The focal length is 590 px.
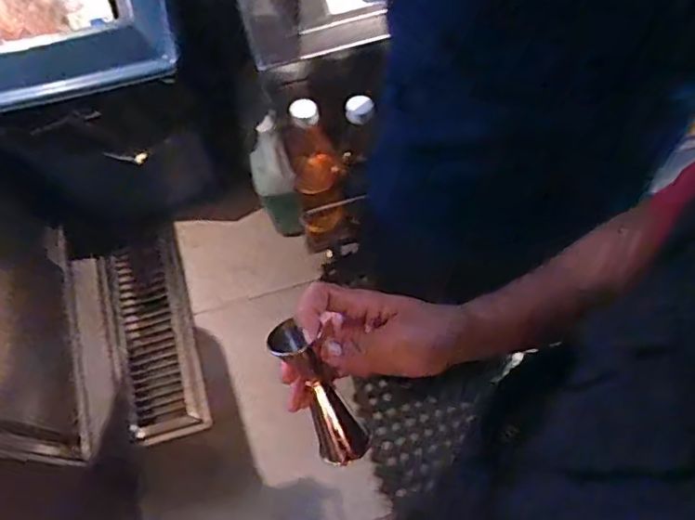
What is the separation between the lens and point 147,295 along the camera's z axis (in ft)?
5.315

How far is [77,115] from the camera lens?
119.3 cm

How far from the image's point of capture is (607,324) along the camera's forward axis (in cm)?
34.1

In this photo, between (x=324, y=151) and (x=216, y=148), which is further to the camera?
(x=216, y=148)

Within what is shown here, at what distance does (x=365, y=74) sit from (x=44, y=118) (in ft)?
2.457

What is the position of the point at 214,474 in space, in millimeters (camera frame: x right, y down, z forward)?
(-341, 548, 1503)

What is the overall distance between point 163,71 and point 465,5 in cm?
78.6

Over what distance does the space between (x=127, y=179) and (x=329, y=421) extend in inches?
45.70

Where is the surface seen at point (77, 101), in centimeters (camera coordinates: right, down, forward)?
(-52.9, -31.0, 115.1)

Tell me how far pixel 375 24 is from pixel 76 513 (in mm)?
1197

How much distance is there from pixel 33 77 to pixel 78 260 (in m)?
0.592

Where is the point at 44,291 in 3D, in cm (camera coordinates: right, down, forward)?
(-74.1, 7.6, 143.5)

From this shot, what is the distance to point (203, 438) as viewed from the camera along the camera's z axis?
1513 millimetres

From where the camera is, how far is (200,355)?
1554 millimetres

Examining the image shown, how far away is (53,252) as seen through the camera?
1.423m

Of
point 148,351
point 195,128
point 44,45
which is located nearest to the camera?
point 44,45

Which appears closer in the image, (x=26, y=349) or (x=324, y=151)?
(x=324, y=151)

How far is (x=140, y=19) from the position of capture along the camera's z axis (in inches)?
42.18

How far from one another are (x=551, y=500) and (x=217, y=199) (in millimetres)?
1420

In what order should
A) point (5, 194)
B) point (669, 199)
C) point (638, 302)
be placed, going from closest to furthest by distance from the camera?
point (638, 302)
point (669, 199)
point (5, 194)

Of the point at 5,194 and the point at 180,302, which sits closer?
the point at 5,194

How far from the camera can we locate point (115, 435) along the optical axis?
147.0 centimetres

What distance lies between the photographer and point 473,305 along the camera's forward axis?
0.482 meters
